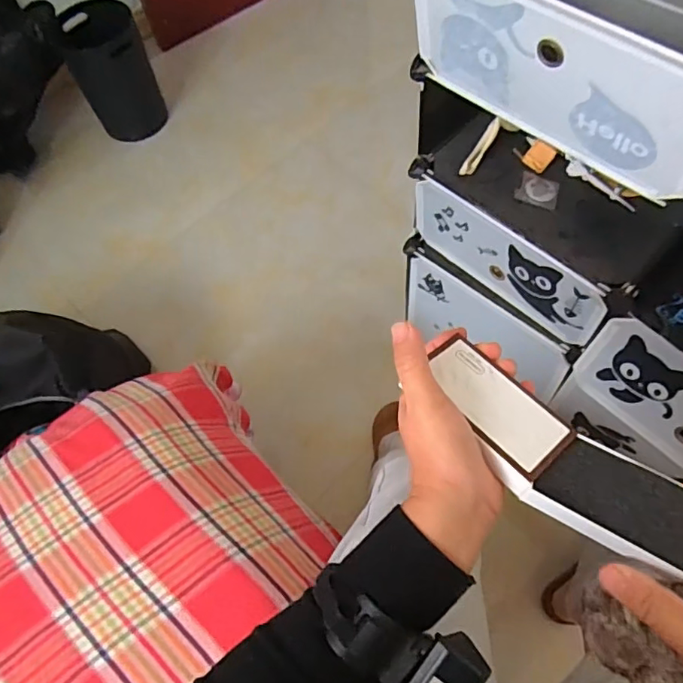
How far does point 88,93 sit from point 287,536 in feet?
5.05

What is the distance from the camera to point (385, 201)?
145.6 centimetres

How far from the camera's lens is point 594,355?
79.9 cm

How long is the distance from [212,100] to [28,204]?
663 mm

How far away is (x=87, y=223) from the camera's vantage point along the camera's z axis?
166.0 centimetres

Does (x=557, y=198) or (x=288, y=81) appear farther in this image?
(x=288, y=81)

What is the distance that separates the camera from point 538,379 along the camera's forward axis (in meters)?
1.07

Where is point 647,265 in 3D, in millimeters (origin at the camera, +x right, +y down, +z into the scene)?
(406, -101, 720)

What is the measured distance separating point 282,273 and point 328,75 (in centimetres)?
85.8

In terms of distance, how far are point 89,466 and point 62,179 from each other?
4.289 ft

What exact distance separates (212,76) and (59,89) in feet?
1.57

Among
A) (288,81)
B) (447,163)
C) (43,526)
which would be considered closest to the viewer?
(43,526)

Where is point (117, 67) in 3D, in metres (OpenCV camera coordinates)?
(-0.631, -0.772, 1.562)

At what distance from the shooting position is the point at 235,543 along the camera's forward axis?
0.61 m

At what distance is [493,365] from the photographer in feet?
1.25

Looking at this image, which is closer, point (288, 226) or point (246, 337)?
point (246, 337)

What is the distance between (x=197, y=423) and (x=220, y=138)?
1.36 meters

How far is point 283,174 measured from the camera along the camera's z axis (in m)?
1.54

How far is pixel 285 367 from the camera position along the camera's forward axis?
46.59 inches

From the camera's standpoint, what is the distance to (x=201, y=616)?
56.4 cm

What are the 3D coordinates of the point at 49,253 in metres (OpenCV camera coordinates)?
(-0.857, -0.256, 1.608)

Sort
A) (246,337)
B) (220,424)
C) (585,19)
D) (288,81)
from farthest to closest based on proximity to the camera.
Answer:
(288,81) → (246,337) → (220,424) → (585,19)
